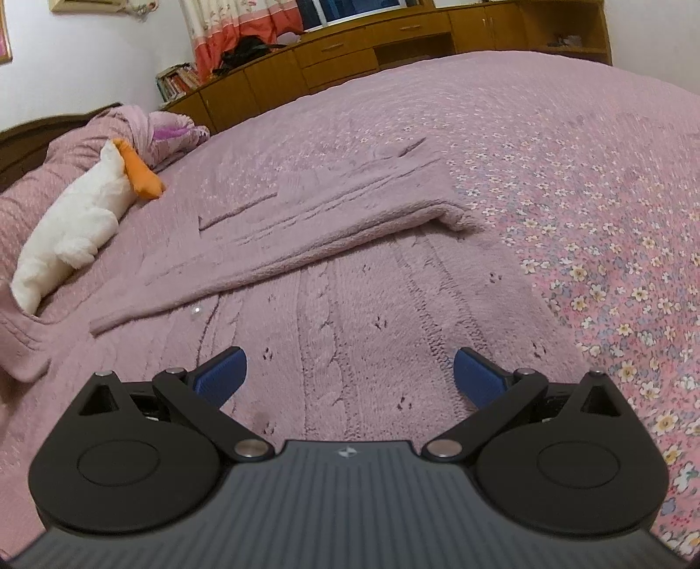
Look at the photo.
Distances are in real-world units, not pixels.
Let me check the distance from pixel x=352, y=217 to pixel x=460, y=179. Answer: About 107 millimetres.
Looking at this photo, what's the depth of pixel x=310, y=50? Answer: Estimated at 1880 millimetres.
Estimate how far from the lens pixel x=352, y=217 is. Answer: About 249 millimetres from the camera.
